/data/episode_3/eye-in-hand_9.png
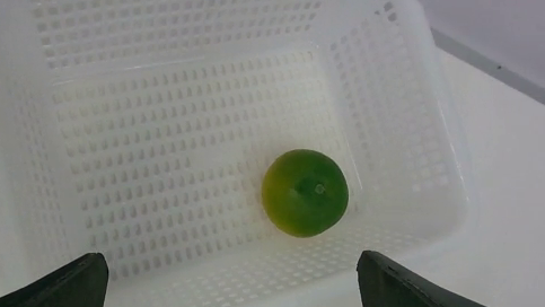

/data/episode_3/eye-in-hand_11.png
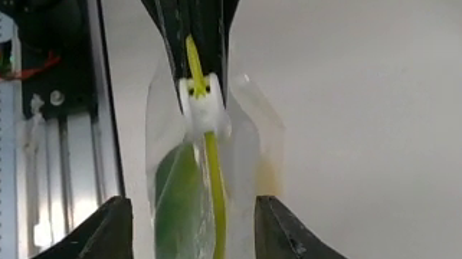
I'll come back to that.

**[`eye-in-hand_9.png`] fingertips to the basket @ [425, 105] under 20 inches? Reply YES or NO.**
YES

